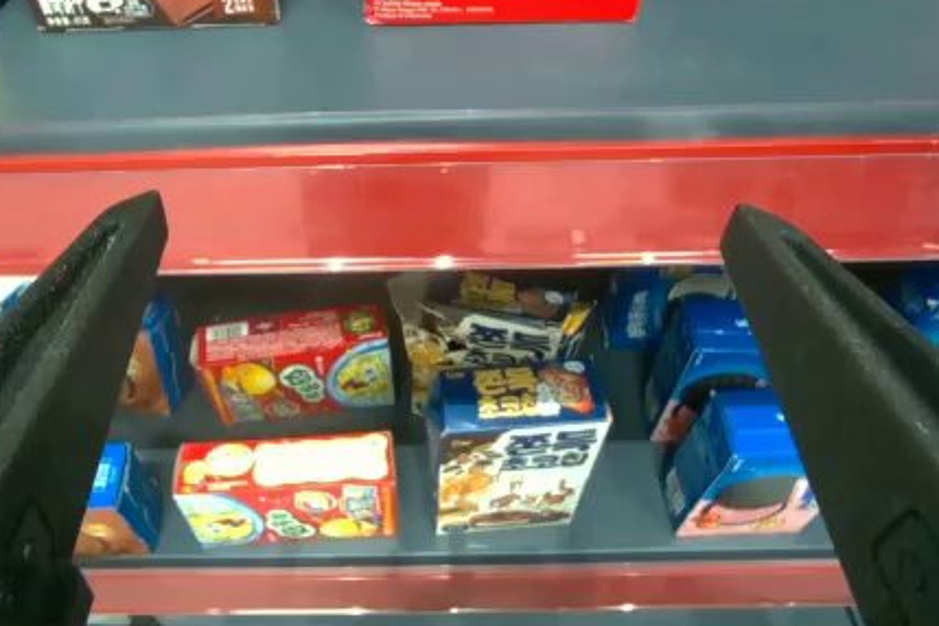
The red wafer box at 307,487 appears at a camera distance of 46.9 centimeters.
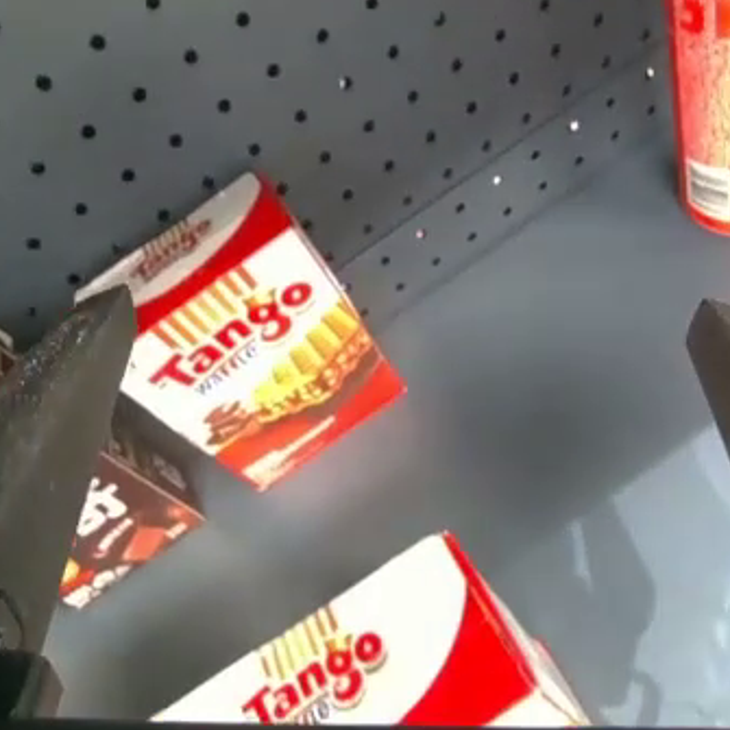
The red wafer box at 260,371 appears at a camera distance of 33.2 centimeters.
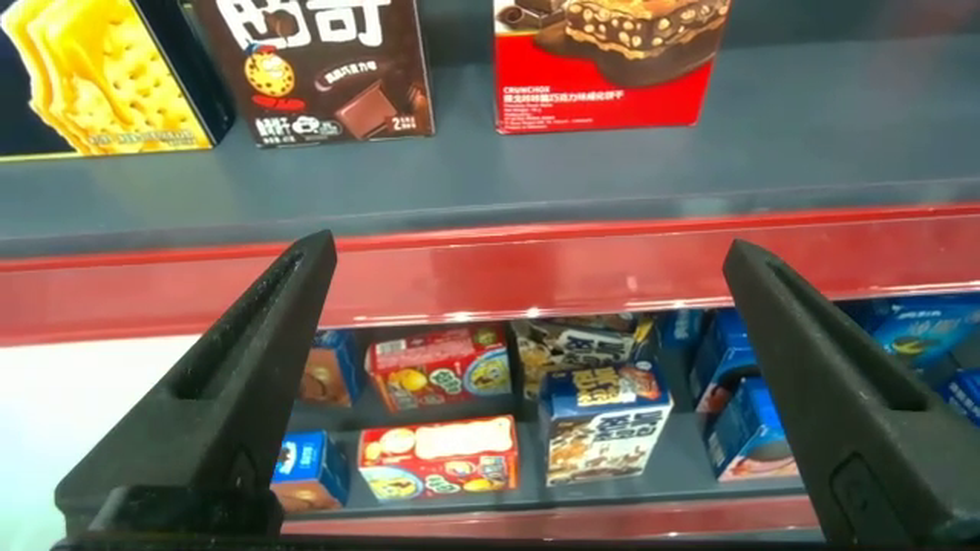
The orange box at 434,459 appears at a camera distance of 45.5 centimeters.
